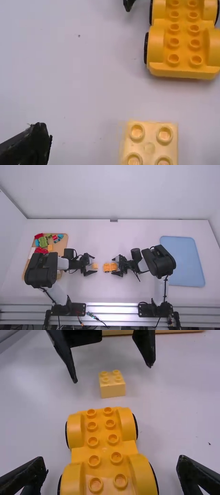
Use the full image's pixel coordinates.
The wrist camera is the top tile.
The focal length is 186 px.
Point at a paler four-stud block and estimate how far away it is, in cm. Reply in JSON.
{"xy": [149, 153], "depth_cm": 10.2}
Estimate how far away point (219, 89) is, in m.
0.145
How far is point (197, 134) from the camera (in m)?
0.127
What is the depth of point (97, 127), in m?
0.133
